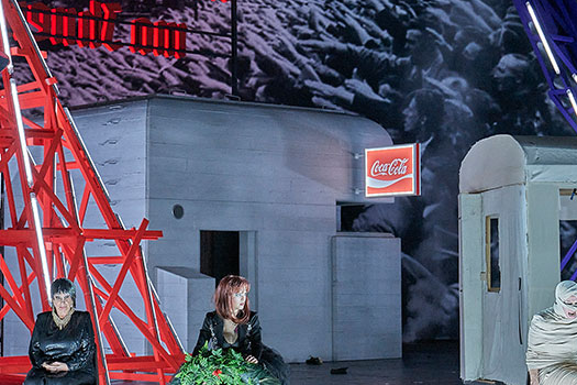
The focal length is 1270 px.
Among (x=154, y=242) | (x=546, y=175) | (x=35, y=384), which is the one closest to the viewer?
(x=35, y=384)

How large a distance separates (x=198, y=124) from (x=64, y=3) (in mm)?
17205

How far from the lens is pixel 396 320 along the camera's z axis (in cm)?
2170

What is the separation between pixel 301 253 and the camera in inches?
814

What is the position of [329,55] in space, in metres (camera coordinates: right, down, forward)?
(1.08, -3.64, 33.60)

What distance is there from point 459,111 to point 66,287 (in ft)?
76.5

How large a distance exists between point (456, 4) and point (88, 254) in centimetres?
1623

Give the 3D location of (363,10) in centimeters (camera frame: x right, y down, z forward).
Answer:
(199, -485, 3362)

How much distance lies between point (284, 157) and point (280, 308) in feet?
7.93

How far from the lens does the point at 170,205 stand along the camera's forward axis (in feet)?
62.4

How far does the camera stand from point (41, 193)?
1496cm

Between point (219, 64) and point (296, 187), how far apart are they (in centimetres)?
1410

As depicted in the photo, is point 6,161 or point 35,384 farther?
point 6,161

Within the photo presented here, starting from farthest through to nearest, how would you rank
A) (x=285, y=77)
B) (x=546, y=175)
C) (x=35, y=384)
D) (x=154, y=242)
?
(x=285, y=77) > (x=154, y=242) > (x=546, y=175) > (x=35, y=384)

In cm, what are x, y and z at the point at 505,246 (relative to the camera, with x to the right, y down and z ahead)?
(226, 57, 1315)

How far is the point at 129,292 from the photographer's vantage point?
1917cm

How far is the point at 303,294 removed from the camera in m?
20.6

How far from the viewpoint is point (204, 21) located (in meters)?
34.5

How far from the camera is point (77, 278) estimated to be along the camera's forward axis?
1494 centimetres

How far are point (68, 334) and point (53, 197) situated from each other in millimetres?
5034

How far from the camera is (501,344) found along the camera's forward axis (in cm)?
1322

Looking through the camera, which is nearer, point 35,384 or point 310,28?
point 35,384

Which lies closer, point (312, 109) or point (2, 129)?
point (2, 129)
